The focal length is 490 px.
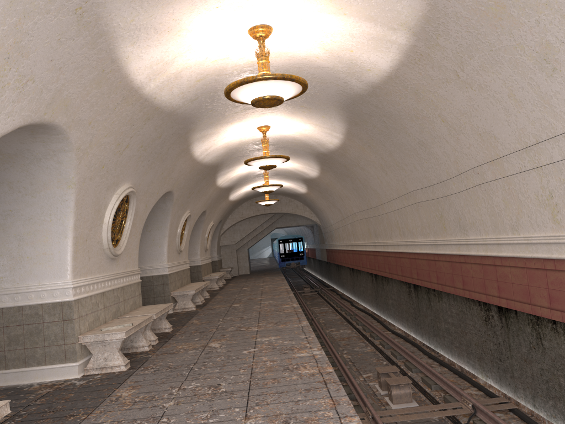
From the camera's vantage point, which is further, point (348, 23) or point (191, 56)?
point (191, 56)

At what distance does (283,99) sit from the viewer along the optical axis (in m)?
5.79

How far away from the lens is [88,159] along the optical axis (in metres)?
6.09

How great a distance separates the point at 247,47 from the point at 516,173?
3638mm

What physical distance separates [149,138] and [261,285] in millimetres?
11108

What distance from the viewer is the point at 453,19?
4.70 metres

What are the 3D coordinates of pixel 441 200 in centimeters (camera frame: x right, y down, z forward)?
(264, -19, 813)

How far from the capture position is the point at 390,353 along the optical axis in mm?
9939

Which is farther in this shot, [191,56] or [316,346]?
[316,346]

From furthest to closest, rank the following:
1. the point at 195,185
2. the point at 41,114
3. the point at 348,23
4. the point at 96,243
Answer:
the point at 195,185, the point at 96,243, the point at 348,23, the point at 41,114

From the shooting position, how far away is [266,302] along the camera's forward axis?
12.3 m

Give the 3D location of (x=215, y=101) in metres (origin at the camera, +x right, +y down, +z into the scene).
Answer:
(-1.11, -1.83, 8.08)

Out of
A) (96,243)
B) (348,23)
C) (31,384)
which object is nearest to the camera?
(348,23)

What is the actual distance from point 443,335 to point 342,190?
6.68 m

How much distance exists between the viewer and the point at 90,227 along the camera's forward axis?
6876 mm

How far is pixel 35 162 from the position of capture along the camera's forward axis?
5717mm

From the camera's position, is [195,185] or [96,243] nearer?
[96,243]

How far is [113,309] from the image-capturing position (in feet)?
25.7

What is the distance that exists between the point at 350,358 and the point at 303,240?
2735cm

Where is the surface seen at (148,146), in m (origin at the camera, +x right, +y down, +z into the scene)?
(-2.14, -1.05, 7.84)

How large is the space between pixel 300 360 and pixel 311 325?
340 inches

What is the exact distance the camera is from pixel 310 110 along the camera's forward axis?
930 cm

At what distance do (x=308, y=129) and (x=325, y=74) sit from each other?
341 centimetres
